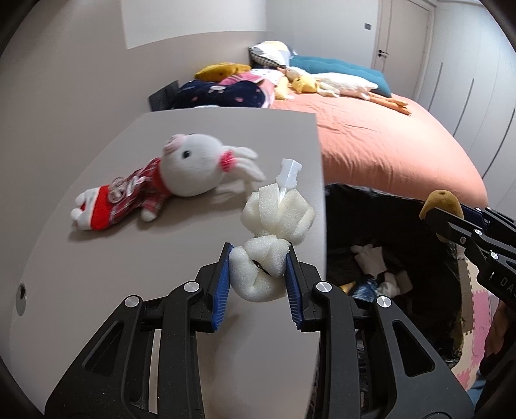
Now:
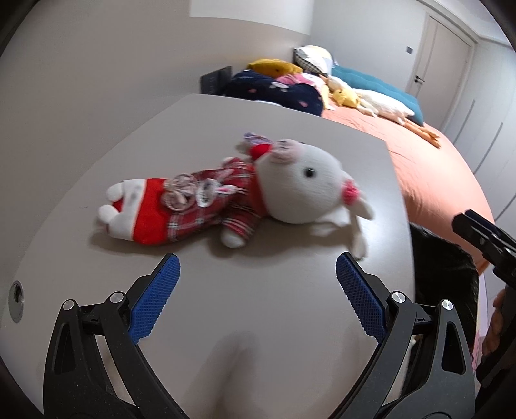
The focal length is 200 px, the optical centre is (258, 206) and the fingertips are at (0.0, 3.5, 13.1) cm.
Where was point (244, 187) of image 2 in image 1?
[150, 176]
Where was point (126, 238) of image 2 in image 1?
[88, 228]
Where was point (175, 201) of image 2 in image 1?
[114, 196]
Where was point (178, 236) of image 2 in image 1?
[115, 219]
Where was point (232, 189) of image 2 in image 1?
[142, 179]
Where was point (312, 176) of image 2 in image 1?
[188, 156]
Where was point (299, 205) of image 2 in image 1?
[182, 180]
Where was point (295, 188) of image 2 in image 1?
[176, 167]
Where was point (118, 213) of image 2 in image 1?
[82, 212]
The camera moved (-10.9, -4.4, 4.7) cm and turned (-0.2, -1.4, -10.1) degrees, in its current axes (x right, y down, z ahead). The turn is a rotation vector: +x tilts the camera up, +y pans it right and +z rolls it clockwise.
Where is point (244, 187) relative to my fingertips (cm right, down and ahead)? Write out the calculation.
Match in image 1: (150, 176)
Lens distortion: too large to triangulate
Estimated depth ≈ 17.8 cm
Right of the camera = (x - centre x) × depth / focal length = (244 - 258) × 17.8 / 200 = -1.2 cm
Down from the camera = (y - centre y) × depth / focal length = (187 - 206) × 17.8 / 200 = -1.7 cm
From the fingertips = (right, down, depth) - fingertips = (-1.2, -1.7, 17.8) - (0.0, 3.5, 13.1) = (-1.2, -5.2, 4.7) cm
If I closed now, would that point be between the fingertips? no
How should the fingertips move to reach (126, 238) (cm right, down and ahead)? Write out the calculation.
Match in image 1: (88, 228)
Lens distortion: too large to triangulate
Estimated depth ≈ 16.1 cm
Right of the camera ≈ -12.9 cm
Down from the camera ≈ 3.2 cm
From the fingertips = (right, down, depth) - fingertips = (-12.9, 3.2, 16.1) - (0.0, 3.5, 13.1) = (-12.9, -0.3, 3.0) cm
If I closed now, would that point be between the fingertips? no
